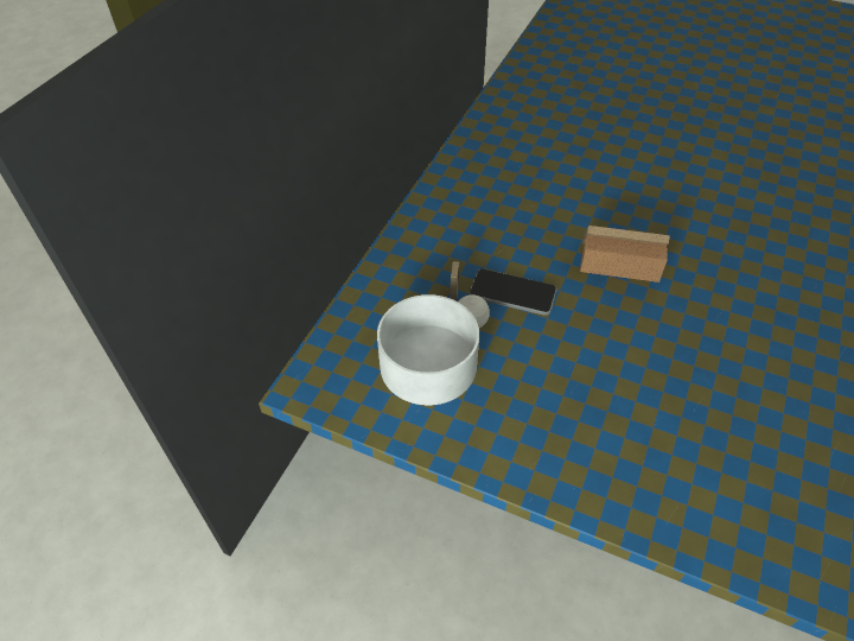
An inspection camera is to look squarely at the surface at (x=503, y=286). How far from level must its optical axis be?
approximately 90°
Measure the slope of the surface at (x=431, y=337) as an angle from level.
approximately 0°
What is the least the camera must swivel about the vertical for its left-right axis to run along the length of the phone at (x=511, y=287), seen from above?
approximately 18°
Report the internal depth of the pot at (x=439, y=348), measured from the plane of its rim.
approximately 72 mm
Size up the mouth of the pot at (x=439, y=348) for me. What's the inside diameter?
approximately 145 mm
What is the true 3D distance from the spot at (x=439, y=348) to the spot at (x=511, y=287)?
approximately 181 mm
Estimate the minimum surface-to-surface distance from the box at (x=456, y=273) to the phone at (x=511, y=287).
approximately 20 mm
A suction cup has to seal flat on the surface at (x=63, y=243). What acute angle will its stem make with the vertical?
approximately 90°
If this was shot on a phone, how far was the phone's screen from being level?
approximately 40°
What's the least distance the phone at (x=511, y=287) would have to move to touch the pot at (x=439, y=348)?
approximately 82 mm
